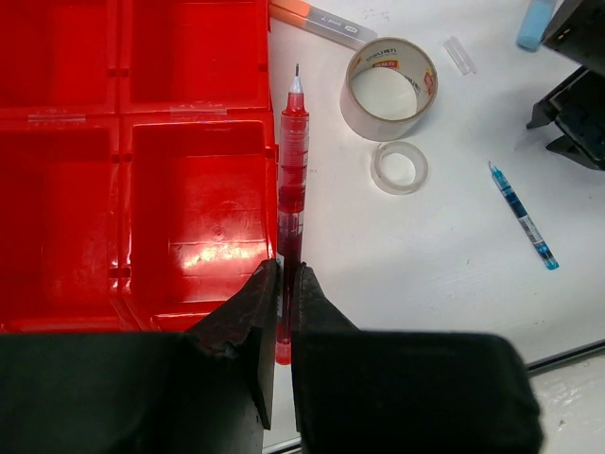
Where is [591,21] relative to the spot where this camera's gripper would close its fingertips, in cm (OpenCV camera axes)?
(15.7, -12.6, 4.4)

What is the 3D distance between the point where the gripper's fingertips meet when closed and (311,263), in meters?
0.21

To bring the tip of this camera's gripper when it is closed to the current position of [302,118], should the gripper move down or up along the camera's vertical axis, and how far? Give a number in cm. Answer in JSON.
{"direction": "up", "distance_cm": 5.1}

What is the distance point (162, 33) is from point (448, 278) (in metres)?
0.37

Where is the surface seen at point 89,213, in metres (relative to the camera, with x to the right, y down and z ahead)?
(-0.205, -0.017, 0.354)

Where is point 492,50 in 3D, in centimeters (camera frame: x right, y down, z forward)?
(20.1, -19.0, 38.9)

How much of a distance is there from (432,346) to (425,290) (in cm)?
34.7

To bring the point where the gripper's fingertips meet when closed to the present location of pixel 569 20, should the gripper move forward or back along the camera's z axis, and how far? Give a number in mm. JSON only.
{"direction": "forward", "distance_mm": 47}

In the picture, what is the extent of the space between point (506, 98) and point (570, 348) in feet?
0.85

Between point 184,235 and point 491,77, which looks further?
point 491,77

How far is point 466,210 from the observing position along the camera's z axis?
0.37 metres

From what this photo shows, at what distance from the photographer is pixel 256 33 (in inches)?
11.85

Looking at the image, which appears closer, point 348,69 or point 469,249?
point 348,69

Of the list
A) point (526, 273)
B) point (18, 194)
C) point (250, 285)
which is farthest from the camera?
point (526, 273)

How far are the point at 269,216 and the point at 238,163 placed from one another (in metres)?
0.10

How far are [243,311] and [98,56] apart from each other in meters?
0.39

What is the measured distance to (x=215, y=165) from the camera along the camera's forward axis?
1.188 ft

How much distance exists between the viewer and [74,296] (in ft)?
1.13

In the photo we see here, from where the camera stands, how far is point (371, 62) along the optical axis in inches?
14.56

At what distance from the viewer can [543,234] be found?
369mm

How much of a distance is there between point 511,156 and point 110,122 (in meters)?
0.38

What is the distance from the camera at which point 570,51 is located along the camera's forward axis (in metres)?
0.21

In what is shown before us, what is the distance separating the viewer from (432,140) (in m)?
0.38

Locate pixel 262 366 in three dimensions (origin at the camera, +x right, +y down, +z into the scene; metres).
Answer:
(-0.009, 0.031, 0.084)

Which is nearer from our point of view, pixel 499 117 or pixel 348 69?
pixel 348 69

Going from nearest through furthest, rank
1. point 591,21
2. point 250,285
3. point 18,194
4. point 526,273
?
point 250,285 → point 591,21 → point 18,194 → point 526,273

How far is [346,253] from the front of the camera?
0.36 m
